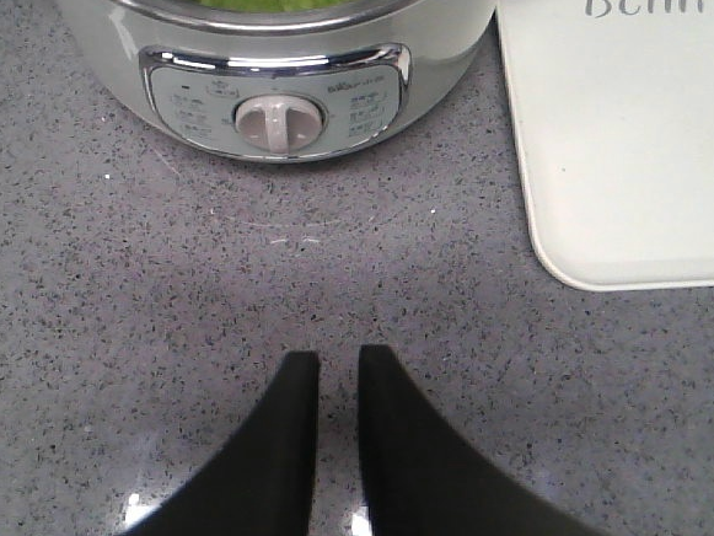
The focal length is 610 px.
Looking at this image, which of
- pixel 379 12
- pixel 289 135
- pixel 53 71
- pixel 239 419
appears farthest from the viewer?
pixel 53 71

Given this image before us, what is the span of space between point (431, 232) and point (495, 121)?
0.083 m

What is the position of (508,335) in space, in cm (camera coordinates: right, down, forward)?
(8.2, 3.6, 33.6)

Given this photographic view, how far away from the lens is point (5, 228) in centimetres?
33.8

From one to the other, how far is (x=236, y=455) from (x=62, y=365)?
0.278m

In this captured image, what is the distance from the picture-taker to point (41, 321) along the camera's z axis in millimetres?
326

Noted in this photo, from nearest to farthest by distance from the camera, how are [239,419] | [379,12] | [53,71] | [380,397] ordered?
[380,397], [379,12], [239,419], [53,71]

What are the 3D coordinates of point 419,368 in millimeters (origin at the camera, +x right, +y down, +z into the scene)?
(33, 53, 329)

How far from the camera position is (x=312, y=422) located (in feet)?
0.367

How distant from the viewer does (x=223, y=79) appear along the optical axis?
0.802 feet

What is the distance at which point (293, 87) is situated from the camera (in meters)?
0.249

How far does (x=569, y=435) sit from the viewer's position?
32.4 centimetres

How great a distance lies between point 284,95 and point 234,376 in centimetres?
15.2

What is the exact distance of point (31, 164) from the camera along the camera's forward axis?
34.9cm

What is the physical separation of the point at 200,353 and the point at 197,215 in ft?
0.258

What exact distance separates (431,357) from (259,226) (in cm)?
12.0

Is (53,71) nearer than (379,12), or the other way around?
(379,12)

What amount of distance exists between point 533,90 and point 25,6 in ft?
1.068

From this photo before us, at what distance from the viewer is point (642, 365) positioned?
13.21 inches

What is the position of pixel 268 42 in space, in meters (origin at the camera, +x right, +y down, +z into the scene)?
(-0.034, -0.088, 0.232)

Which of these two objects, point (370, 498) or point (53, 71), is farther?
point (53, 71)

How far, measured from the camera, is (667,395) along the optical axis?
13.08 inches

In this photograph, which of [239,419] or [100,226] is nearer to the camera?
[239,419]
